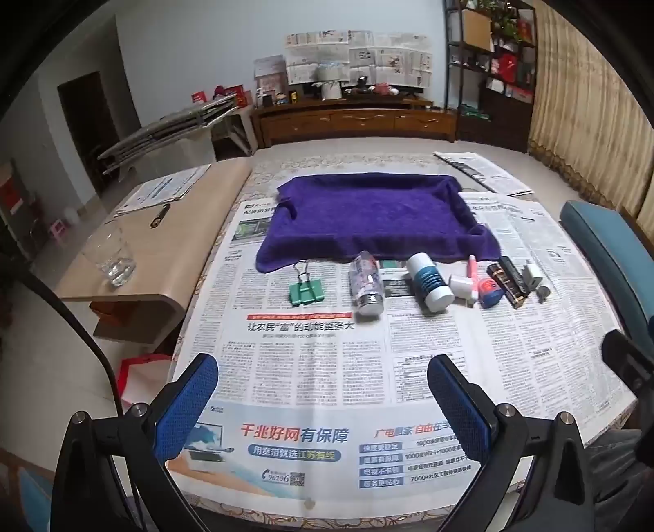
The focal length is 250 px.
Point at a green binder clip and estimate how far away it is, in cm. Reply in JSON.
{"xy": [305, 292], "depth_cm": 31.6}
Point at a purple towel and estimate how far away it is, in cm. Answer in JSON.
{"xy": [396, 217], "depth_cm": 41.2}
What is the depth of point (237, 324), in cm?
30.6
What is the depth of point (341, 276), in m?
0.341
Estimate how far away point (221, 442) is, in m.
0.209
